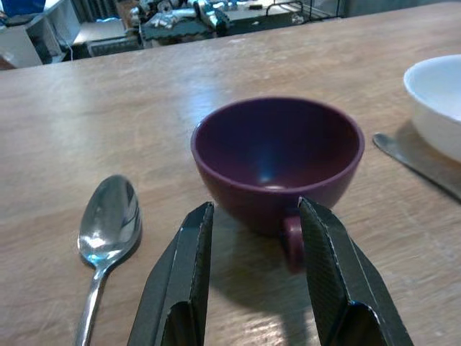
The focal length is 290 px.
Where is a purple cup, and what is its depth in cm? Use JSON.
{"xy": [277, 162], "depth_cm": 21.2}
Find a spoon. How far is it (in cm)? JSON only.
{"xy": [106, 234], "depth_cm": 18.6}
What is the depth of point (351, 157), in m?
0.17
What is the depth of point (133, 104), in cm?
36.4
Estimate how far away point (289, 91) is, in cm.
35.9
